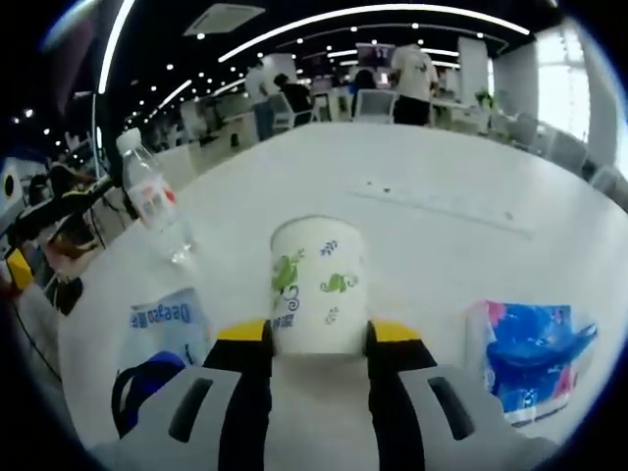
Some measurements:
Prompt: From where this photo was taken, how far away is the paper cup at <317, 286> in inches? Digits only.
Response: 3.9

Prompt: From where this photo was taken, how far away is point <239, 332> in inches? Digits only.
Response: 3.5

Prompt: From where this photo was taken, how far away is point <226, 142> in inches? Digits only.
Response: 181.4

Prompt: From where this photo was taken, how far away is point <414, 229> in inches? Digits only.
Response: 8.5

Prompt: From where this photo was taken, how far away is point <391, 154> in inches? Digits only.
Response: 16.3

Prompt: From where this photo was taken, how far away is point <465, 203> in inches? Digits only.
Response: 9.4

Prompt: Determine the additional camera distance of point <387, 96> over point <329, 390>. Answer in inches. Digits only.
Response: 64.1

